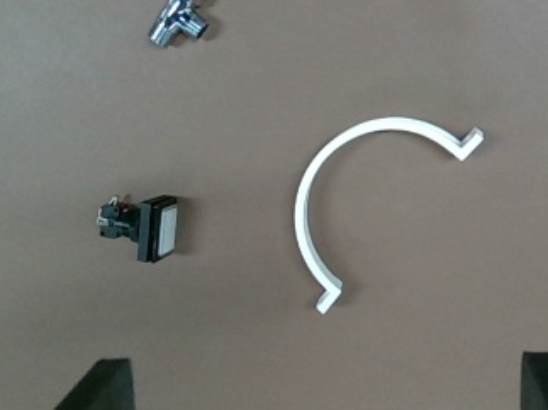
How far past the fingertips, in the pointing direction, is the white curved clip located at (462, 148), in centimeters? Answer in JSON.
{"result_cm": 36.6}
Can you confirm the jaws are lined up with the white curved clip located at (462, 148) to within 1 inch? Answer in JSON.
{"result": false}
